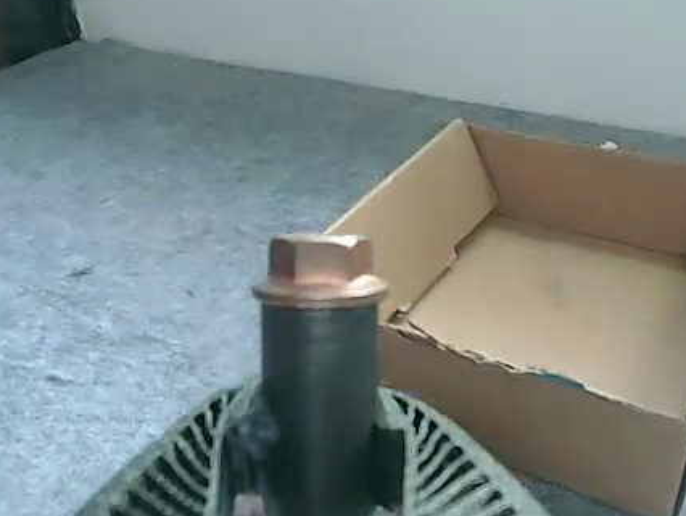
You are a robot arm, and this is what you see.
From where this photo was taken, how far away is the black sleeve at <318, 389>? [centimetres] around 10.6 centimetres
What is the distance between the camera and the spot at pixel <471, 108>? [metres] around 0.503 metres
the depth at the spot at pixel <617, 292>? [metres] around 0.322 metres
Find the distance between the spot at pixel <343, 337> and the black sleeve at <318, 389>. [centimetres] around 0.8 centimetres
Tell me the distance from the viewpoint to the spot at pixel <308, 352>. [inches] around 4.1 inches
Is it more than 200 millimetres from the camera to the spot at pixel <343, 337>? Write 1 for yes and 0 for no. 0
